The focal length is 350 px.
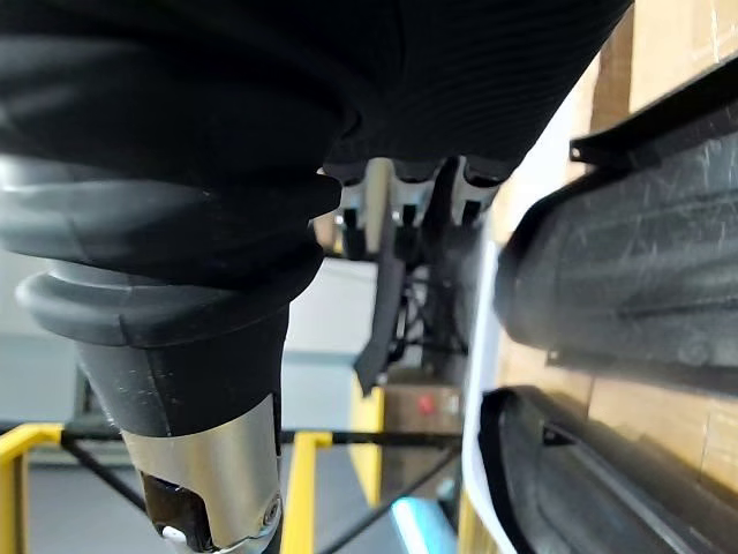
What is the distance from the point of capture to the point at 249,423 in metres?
0.078

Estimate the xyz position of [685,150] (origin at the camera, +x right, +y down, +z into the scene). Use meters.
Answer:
(0.179, -0.077, 0.189)

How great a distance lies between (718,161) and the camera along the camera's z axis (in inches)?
6.75

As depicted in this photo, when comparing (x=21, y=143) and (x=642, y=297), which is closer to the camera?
(x=21, y=143)

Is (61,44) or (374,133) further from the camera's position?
(374,133)

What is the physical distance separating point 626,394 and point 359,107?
0.807 ft

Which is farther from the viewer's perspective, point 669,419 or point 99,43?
point 669,419

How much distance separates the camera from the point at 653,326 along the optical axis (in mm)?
202

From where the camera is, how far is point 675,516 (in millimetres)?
156

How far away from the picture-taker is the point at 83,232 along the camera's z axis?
0.153 ft

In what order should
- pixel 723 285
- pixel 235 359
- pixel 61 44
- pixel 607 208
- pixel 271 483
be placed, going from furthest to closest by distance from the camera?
pixel 607 208 > pixel 723 285 > pixel 271 483 > pixel 235 359 > pixel 61 44

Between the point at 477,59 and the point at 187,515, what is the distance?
0.111 metres

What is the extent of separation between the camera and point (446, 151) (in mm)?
87

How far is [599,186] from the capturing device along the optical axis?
0.812 ft

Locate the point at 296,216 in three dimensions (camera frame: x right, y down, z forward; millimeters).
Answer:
(-11, -13, 61)

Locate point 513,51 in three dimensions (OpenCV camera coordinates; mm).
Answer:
(26, -40, 59)

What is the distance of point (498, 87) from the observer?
0.067 metres

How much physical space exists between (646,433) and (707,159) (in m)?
0.153

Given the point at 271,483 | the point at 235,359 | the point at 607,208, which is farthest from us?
the point at 607,208

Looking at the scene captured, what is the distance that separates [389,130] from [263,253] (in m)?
0.041

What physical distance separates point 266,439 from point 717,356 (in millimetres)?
210

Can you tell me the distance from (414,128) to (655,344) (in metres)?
0.209

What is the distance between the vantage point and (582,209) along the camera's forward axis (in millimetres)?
262
